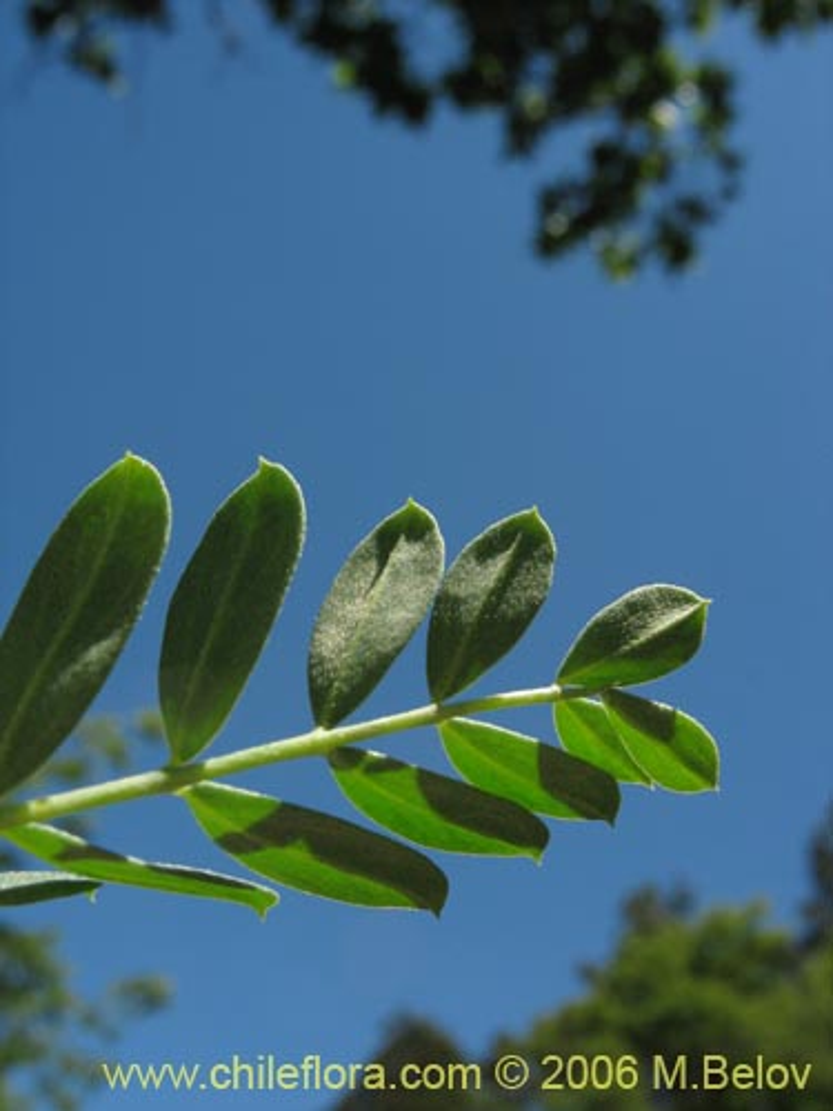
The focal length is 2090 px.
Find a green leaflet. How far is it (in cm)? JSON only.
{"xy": [227, 605], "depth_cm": 11.4}
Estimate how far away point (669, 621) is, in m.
0.118
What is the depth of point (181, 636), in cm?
11.6
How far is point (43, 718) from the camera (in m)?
0.107
